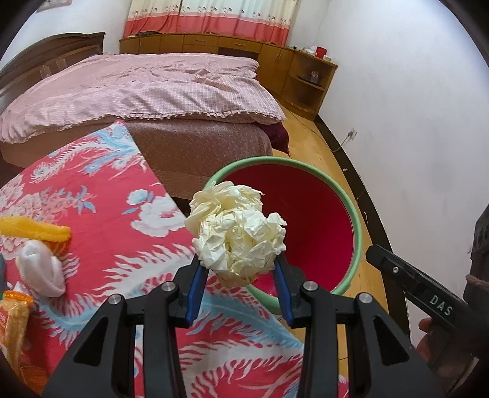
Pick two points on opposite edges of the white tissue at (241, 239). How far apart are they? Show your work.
True size: about 6.1 cm
Edge pixels: (200, 191), (268, 271)
Size in the image = sqrt((268 - 200)^2 + (271 - 191)^2) = 105 px
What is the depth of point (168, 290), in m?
0.070
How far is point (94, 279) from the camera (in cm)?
12.0
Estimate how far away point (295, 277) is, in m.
0.081
